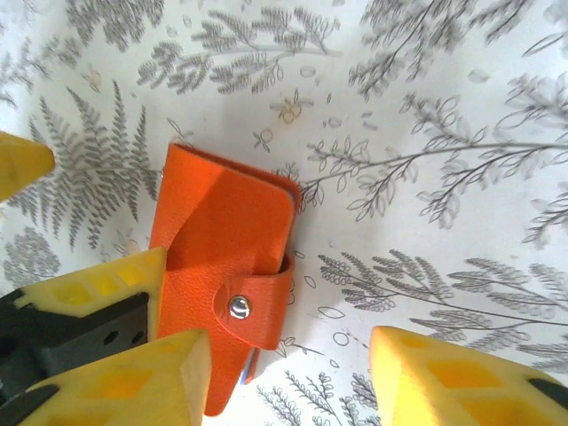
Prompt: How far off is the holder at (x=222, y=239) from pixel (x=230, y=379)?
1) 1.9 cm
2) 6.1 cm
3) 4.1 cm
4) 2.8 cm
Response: 2

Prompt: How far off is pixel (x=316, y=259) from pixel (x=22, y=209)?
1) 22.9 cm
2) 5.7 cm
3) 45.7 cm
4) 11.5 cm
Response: 1

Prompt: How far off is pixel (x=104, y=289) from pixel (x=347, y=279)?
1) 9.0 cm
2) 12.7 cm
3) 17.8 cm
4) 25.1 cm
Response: 1

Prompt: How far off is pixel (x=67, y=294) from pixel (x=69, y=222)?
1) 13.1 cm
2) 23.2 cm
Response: 1

